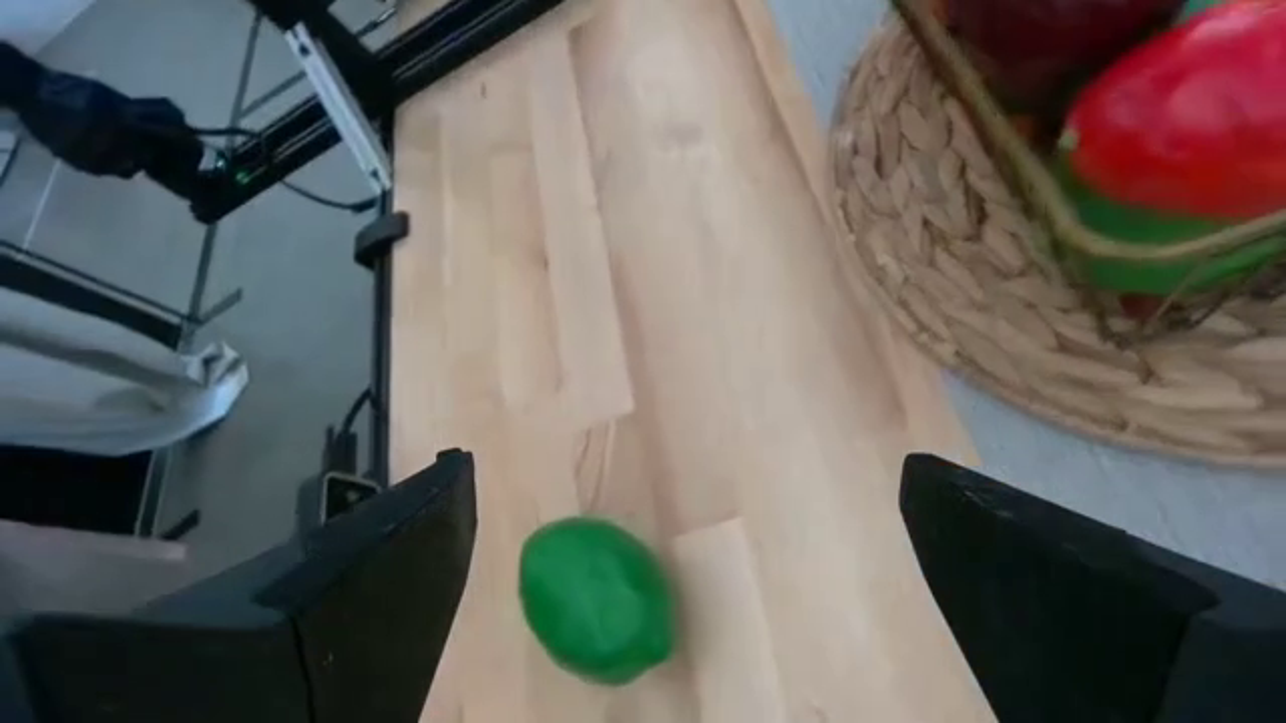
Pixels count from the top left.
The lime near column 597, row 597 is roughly 6.7 cm across.
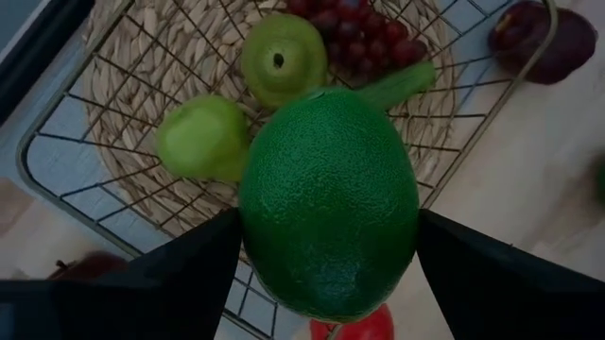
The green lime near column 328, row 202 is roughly 5.8 cm across.
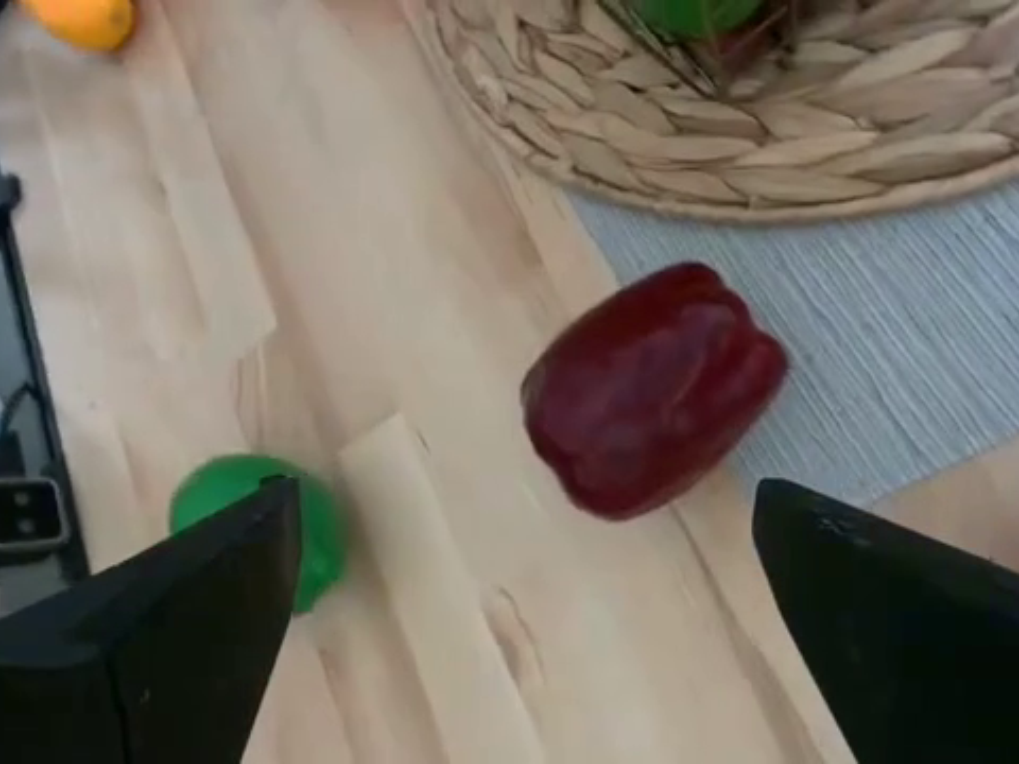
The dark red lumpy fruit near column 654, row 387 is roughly 7.7 cm across.
